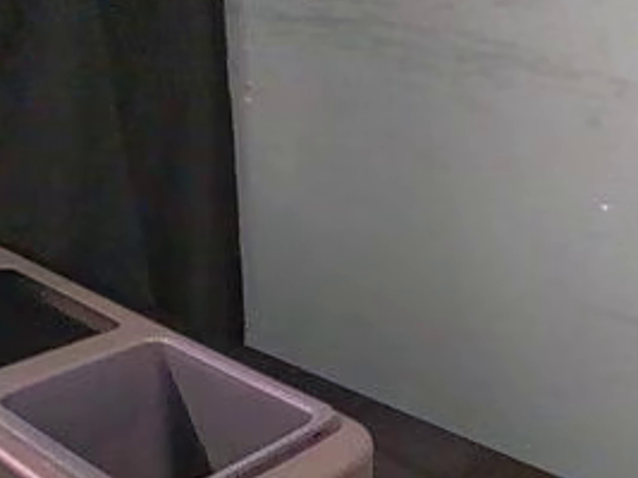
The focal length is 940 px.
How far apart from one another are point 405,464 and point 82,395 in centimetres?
27.7

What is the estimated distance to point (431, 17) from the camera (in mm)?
804

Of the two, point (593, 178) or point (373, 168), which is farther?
point (373, 168)

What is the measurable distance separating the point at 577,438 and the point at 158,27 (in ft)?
1.839

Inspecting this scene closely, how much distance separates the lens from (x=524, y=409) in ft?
2.815

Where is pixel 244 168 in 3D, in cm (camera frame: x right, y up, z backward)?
(-7.6, 7.6, -102.4)

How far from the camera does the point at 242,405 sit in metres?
0.229

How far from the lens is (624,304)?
753mm

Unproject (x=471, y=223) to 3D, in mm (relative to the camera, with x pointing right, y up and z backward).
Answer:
(139, 14, -839)

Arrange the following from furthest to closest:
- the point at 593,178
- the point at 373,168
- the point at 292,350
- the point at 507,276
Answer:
the point at 292,350, the point at 373,168, the point at 507,276, the point at 593,178

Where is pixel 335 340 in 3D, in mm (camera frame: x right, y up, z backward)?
(20, -107, -1008)

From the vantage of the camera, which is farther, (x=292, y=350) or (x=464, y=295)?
(x=292, y=350)

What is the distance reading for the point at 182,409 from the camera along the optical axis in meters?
0.246

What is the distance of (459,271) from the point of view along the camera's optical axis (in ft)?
2.833

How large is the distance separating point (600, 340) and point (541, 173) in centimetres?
15.1

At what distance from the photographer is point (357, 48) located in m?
0.872

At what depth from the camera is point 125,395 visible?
0.245 meters

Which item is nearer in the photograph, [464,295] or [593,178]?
[593,178]

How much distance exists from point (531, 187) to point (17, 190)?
0.502 meters

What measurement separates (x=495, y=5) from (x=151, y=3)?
360 mm

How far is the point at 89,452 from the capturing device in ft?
0.782

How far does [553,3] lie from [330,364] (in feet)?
1.544

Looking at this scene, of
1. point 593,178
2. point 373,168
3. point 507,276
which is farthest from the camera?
point 373,168
